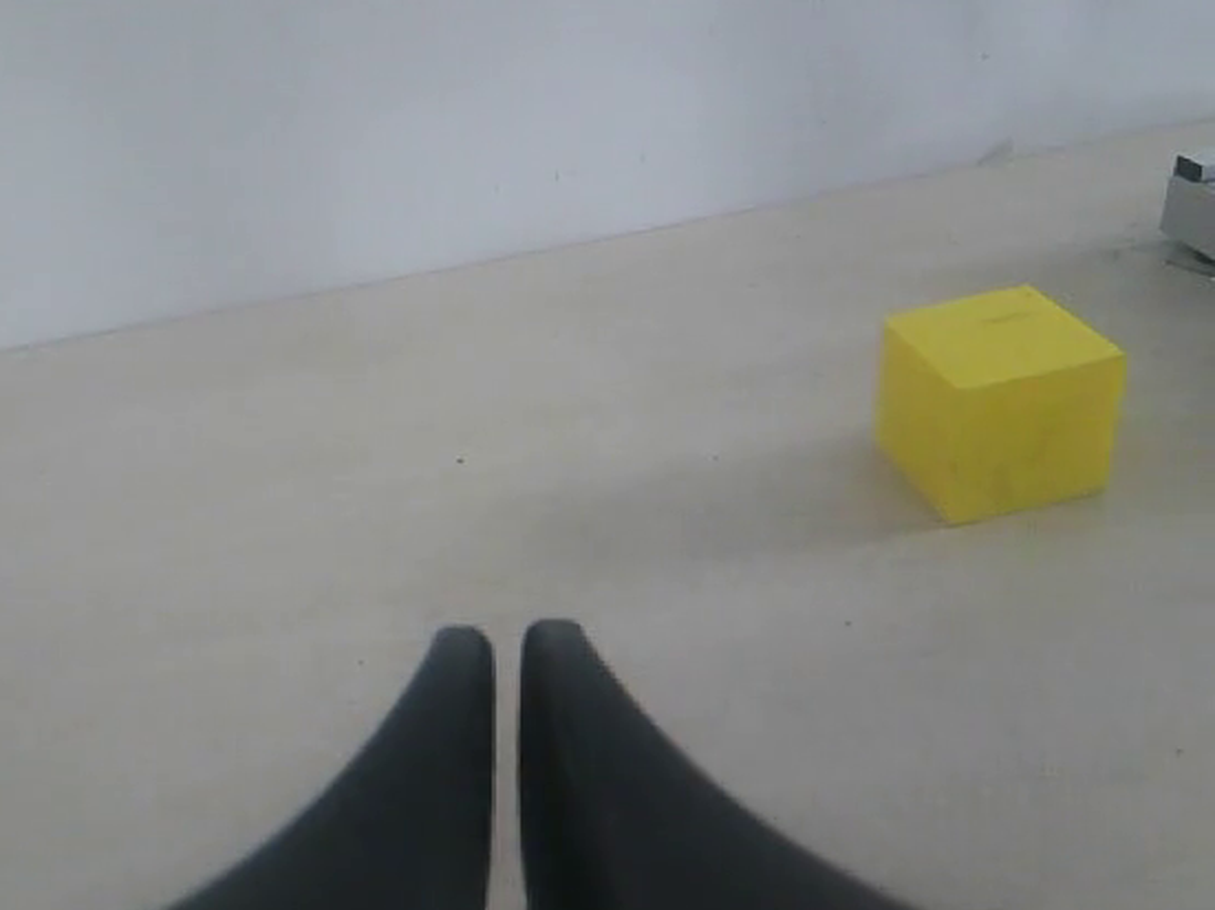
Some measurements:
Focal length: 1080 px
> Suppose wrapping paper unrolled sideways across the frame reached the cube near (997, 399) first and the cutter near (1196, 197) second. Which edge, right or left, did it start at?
Left.
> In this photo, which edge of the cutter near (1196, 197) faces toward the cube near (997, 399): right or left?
Left.
